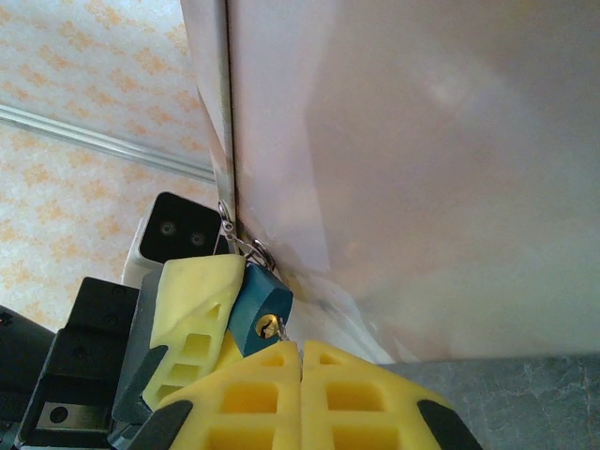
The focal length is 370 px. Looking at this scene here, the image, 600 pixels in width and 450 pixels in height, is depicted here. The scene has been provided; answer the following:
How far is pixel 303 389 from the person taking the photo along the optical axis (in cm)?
6.8

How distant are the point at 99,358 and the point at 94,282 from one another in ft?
0.118

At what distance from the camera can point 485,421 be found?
0.225 metres

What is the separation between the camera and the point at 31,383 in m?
0.189

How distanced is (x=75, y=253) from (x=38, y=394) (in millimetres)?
722

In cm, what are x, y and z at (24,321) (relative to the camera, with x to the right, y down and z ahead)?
(-16.0, 5.7, 20.7)

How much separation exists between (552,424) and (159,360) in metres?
0.192

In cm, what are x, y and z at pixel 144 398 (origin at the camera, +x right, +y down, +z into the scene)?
(-5.7, 6.3, 13.0)

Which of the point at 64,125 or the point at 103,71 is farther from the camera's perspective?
the point at 64,125

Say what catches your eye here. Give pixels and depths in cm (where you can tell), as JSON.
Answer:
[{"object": "light padlock", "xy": [260, 304], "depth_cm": 11.2}, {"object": "slippery key", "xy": [277, 335]}]

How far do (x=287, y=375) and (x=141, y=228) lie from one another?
0.536 ft

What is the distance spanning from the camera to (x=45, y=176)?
0.804 metres

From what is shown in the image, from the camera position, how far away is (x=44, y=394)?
14.4 cm

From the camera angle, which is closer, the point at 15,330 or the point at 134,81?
the point at 15,330

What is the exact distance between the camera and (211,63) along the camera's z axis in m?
0.078

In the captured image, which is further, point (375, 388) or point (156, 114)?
point (156, 114)

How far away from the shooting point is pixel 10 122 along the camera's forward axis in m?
0.816

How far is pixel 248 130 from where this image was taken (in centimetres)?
9.1
